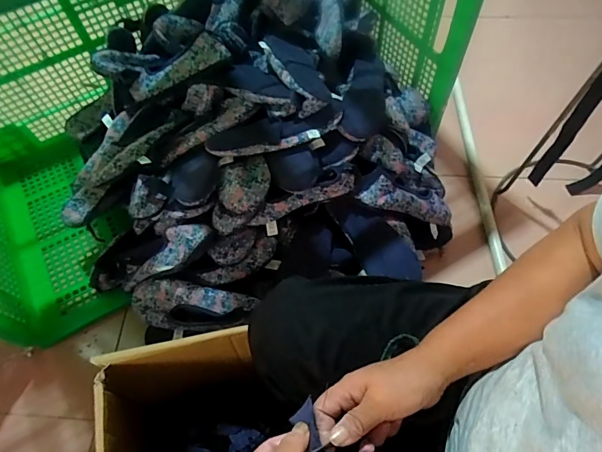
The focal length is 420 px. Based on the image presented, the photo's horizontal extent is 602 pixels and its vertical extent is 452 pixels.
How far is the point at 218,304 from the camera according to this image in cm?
79.3

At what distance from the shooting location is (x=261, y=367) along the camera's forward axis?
494 millimetres

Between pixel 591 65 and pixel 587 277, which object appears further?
pixel 591 65

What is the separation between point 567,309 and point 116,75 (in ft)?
3.067

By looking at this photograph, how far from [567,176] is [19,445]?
1.338 m

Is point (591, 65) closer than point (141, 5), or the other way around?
point (141, 5)

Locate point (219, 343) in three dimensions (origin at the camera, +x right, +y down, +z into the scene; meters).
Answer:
(-0.116, 0.168, 0.604)

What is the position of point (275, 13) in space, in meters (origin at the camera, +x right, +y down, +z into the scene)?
(-0.055, -0.462, 0.918)

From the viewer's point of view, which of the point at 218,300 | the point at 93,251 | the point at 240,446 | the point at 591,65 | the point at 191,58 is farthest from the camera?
the point at 591,65

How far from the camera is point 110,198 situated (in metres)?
0.891

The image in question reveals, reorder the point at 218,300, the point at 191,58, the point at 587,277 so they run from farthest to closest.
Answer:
1. the point at 191,58
2. the point at 218,300
3. the point at 587,277

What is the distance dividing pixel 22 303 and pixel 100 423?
0.469 metres

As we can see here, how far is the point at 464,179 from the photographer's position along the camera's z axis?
1.029 metres

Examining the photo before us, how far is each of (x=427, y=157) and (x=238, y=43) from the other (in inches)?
19.51

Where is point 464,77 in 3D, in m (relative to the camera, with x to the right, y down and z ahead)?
(0.571, -0.516, 1.469)

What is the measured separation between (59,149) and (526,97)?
1.509m

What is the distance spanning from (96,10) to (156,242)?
55.2 cm

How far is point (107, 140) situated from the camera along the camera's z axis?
3.136 ft

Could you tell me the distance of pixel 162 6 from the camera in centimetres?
102.3

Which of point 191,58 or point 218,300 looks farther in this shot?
point 191,58

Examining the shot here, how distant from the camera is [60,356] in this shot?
88.4 cm

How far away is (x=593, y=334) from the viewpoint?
0.282 m

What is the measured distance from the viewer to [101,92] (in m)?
1.097
